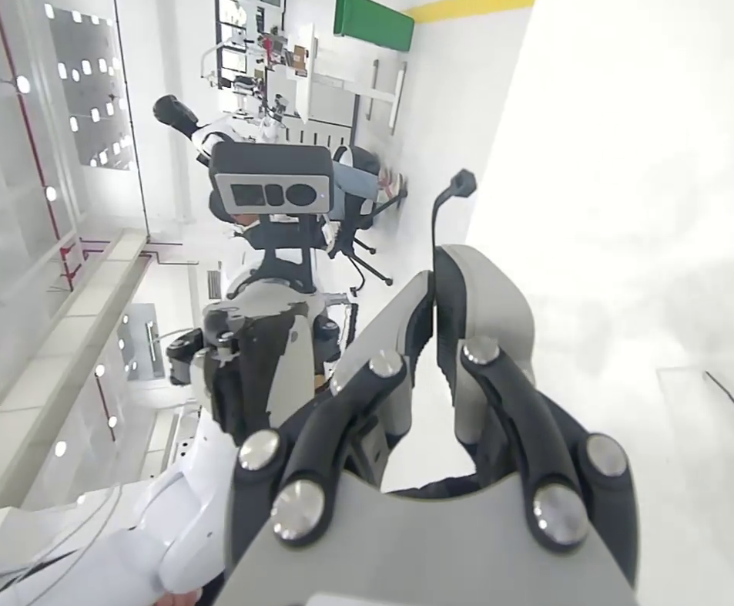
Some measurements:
<question>hey which is further back, pixel x=345, y=74 or pixel x=366, y=70</question>
<answer>Farther: pixel x=345, y=74</answer>
<question>Give the depth of pixel x=695, y=281 relative to the camera.</question>
<answer>It's about 18.4 centimeters away.</answer>
<question>What's the as-the-crow-flies distance from pixel x=62, y=361 to pixel x=222, y=402?</question>
<answer>About 652.8 centimeters apart.</answer>
<question>What's the distance to pixel x=671, y=268 from the camera position?</question>
<answer>Around 19.7 centimeters.</answer>
<question>Depth estimate for pixel x=222, y=402, please.</question>
<answer>About 15.5 centimeters from the camera.</answer>
<question>So which is further, pixel x=531, y=146 or pixel x=62, y=361?</question>
<answer>I'd go with pixel x=62, y=361.</answer>
<question>how far away is pixel x=345, y=74 from pixel x=695, y=281</question>
<answer>I'd say 431.6 centimeters.</answer>
<question>How far is pixel x=671, y=268 away from pixel x=531, y=146?</question>
<answer>Estimated: 18.8 centimeters.</answer>
